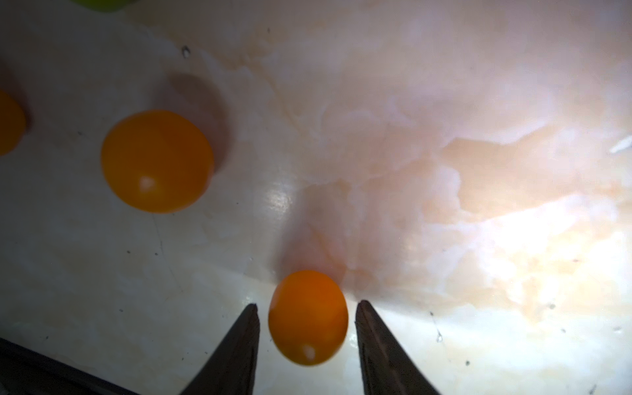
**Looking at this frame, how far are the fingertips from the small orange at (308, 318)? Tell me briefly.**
Approximately 1.5 cm.

